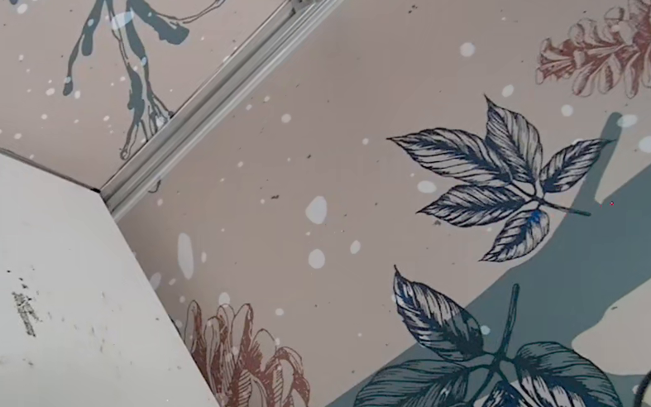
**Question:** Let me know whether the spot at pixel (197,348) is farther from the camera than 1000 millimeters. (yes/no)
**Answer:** No

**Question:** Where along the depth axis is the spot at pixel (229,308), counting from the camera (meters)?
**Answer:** 0.776 meters

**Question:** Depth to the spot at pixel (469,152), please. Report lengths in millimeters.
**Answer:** 740 millimeters

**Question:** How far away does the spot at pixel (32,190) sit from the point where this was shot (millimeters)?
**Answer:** 597 millimeters

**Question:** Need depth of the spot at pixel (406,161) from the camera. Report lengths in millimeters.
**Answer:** 755 millimeters

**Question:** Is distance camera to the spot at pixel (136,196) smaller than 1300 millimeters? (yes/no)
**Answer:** Yes

